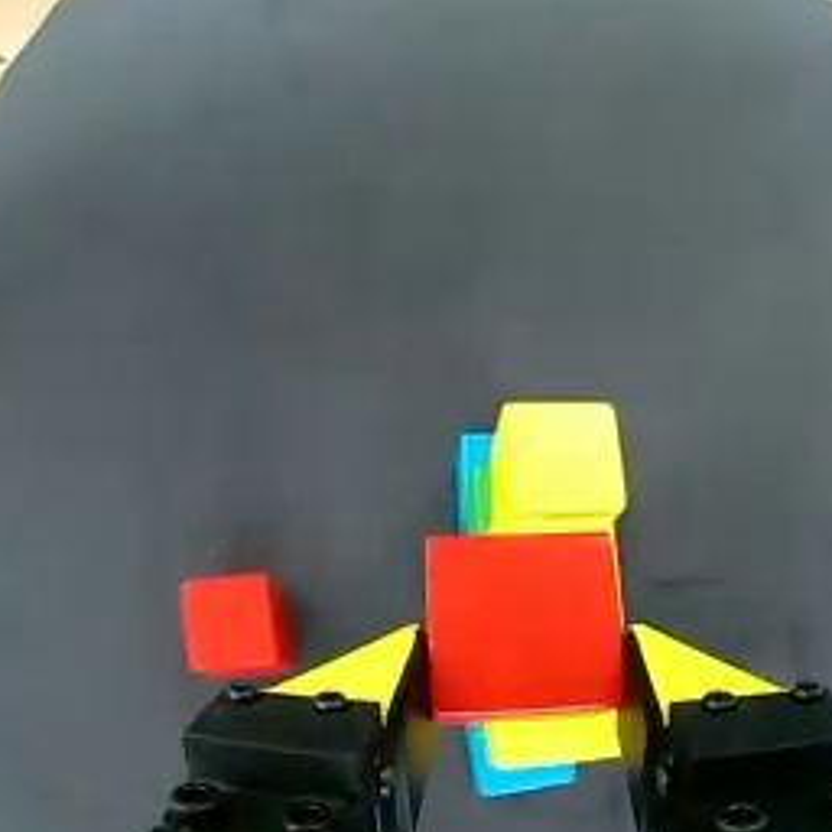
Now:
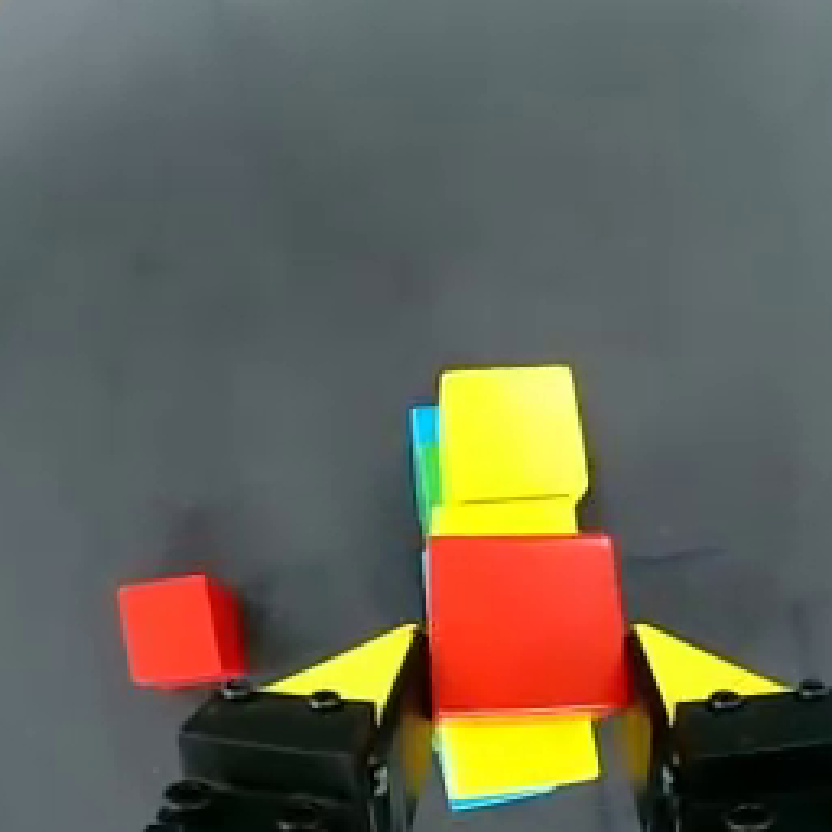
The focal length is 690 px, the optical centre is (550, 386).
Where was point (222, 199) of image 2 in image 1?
[280, 227]
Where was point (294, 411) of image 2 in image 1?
[345, 428]
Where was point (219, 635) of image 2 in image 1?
[275, 630]
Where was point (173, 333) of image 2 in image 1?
[232, 348]
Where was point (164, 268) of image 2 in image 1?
[223, 287]
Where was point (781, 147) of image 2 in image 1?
[801, 206]
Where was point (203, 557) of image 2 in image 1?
[258, 558]
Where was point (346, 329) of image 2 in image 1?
[396, 356]
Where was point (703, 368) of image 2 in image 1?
[722, 409]
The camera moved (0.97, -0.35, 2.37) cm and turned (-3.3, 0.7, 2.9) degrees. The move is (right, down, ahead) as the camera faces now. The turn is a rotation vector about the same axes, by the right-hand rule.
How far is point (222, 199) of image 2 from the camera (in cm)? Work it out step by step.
Same point in image 1: (280, 227)
Lens distortion: too large to triangulate
Depth: about 27.2 cm
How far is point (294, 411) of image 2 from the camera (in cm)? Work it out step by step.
Same point in image 1: (345, 428)
Lens distortion: too large to triangulate
Depth: about 23.5 cm
